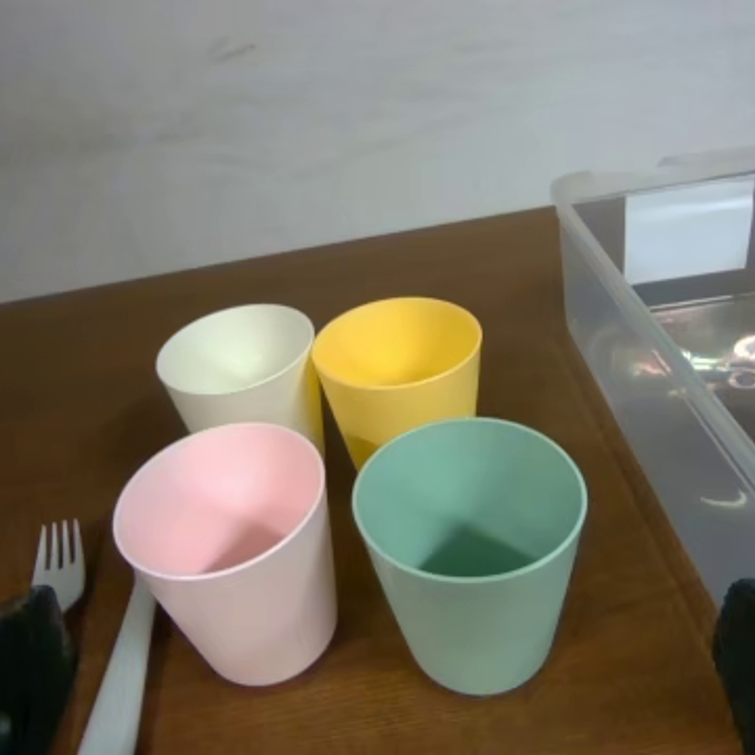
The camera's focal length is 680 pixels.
- Which lies at a smaller distance from the gripper's fingertips, the yellow cup at (401, 344) or the pink cup at (223, 510)?
- the pink cup
- In this photo, which way must the yellow cup at (401, 344) travel vertically to reach the teal cup at (470, 485): up or down?
- down
- Which sideways direction is away from the teal cup at (470, 485) for the gripper, left or right?
- left
